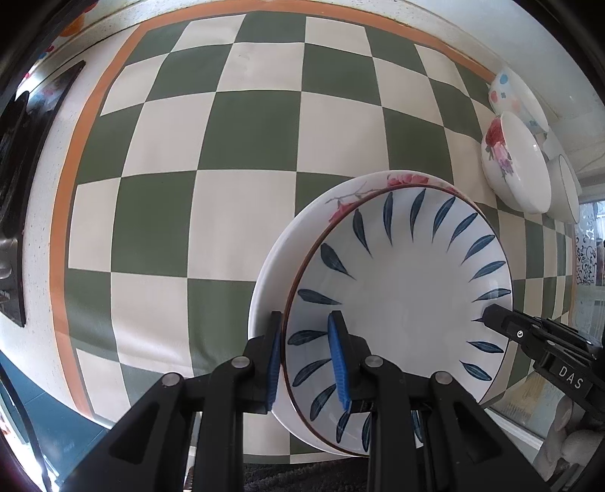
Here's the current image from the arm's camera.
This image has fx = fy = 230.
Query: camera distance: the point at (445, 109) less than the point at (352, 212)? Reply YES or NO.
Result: NO
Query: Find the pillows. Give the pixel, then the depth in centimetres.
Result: no pillows in this image
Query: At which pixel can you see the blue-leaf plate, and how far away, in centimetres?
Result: (400, 295), 14.5 centimeters
